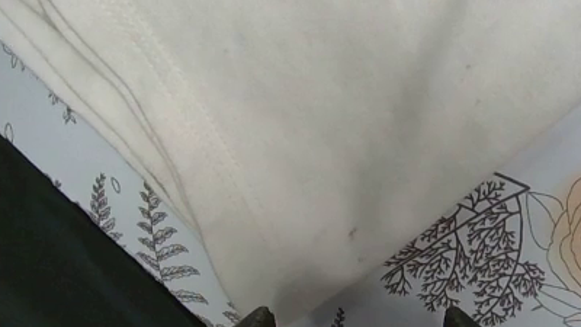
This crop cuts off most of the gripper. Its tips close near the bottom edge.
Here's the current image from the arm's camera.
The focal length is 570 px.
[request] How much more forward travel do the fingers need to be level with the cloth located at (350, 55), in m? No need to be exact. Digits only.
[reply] 0.05
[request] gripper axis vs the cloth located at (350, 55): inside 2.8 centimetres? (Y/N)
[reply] N
